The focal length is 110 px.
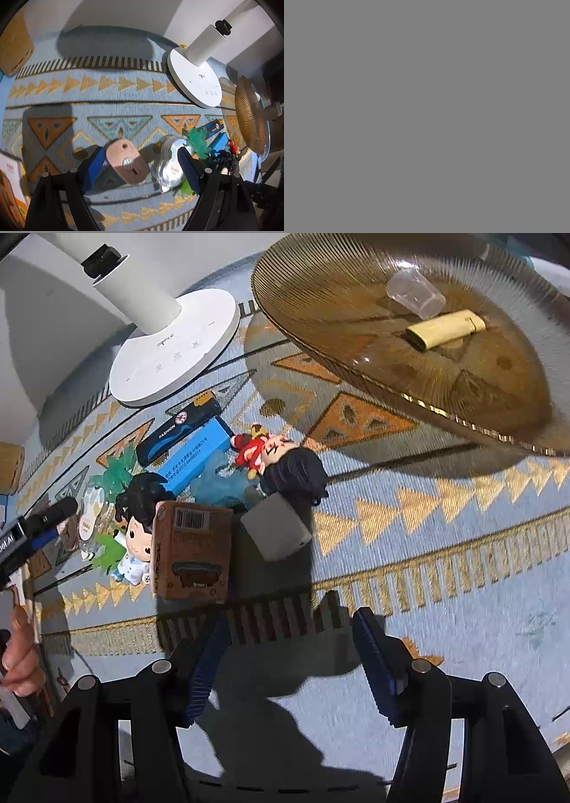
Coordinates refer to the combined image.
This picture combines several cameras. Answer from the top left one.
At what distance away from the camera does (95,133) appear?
0.12 m

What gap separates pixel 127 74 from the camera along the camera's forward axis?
6.25 inches

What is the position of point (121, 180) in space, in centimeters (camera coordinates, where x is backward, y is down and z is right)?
(-11.5, 7.4, -2.3)

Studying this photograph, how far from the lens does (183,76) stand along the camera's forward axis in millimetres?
174

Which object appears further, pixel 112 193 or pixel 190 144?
pixel 190 144

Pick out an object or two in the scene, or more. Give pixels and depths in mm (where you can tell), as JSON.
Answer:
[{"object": "clear blister pack", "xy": [170, 165]}, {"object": "patterned blue mat", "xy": [110, 99], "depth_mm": 140}, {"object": "small pink gadget", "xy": [127, 162], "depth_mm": 114}]

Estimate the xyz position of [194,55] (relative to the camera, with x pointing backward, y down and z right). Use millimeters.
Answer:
(-181, -132, 114)

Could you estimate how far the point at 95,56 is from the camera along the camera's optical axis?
152 mm

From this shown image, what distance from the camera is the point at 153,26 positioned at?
0.589 feet

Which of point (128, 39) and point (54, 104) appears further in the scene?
point (128, 39)

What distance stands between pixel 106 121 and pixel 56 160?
85 mm

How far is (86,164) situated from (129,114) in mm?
83

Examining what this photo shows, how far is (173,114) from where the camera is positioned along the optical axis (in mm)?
165

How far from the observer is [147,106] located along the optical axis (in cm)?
15.4

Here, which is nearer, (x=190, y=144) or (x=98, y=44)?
(x=190, y=144)

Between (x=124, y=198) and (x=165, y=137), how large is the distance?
0.327 ft

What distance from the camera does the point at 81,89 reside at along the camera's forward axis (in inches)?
5.16

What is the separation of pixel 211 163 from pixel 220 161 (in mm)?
18
